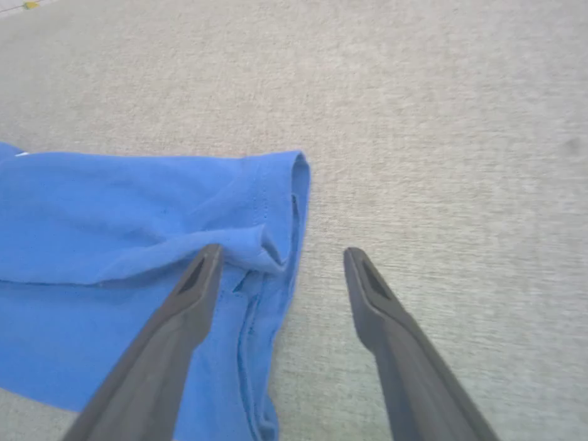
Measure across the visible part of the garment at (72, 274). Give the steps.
True size ≈ 13.2 cm
Opposite edges: (56, 406), (88, 155)
Apparent size = √((88 - 56)² + (406 - 155)²) = 253 px
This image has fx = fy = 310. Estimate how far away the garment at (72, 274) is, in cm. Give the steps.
Depth = focal length · true size / apparent size = 310 · 13.2 / 253 = 16.2 cm
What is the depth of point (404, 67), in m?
0.178
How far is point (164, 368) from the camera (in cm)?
6.7
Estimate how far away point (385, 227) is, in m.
0.144
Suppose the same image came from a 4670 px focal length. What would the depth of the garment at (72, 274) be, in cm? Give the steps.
Depth = focal length · true size / apparent size = 4670 · 13.2 / 253 = 243.7 cm
